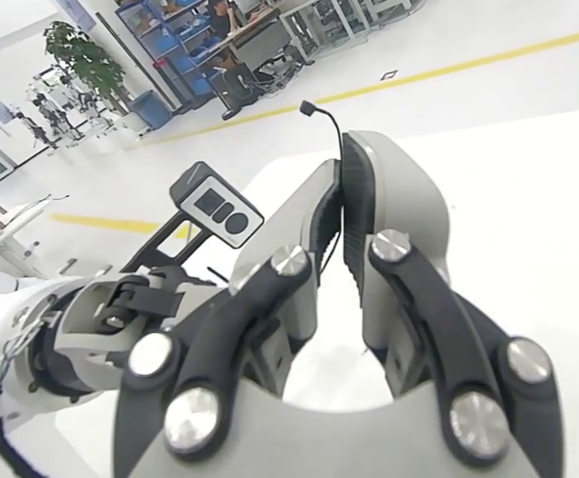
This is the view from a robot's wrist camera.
Is point (313,399) more remote from the camera than point (156,61)? Answer yes or no.
no
What is the depth value of point (271,299)?
8.5 centimeters
In terms of distance from the camera, does point (37,384) exceed point (304,284)? Answer yes or no.
yes
Which is farther out, point (117,205) or point (8,255)?
point (117,205)
Not the pixel distance, the real one: how far is point (313,399) from point (156,61)?
483.3 centimeters
Tell me how far it is between point (8,255) and point (304,284).
288.2 centimeters
